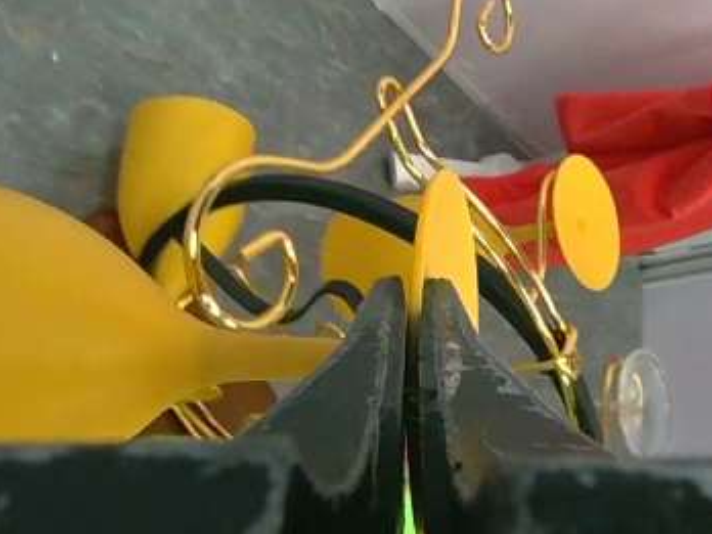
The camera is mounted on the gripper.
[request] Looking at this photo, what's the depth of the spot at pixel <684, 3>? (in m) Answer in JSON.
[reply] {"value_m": 0.684}
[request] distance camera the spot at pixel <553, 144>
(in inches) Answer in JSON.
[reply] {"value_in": 35.6}
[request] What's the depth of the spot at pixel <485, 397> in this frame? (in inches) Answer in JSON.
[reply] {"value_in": 3.6}
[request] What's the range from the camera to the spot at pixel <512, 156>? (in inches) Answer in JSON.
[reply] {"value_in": 35.4}
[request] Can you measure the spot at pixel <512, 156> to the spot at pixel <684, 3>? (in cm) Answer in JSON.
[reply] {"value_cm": 27.0}
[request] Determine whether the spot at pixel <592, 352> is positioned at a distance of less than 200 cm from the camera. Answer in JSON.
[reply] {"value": true}
